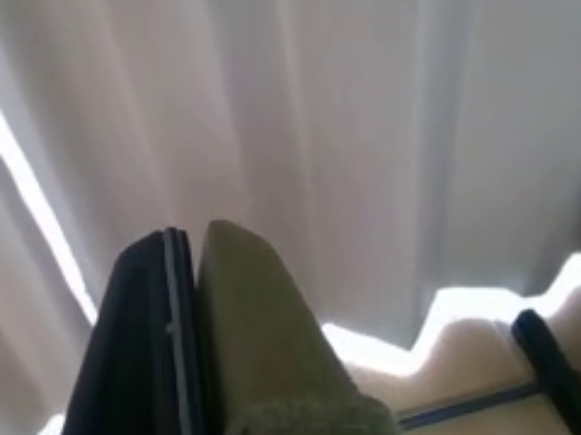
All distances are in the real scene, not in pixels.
The point at (512, 407) and the point at (340, 274) sit about 33.3 centimeters from each other.
From the viewpoint of this photo, the point at (512, 407) is 115.7 centimeters away.
Of the point at (76, 134) and the point at (340, 274), the one nearer the lens is the point at (76, 134).
In camera coordinates, the point at (209, 122) has a depth of 75.4 centimeters.
The nearer to the camera, of the point at (1, 267) and the point at (420, 349), is the point at (1, 267).
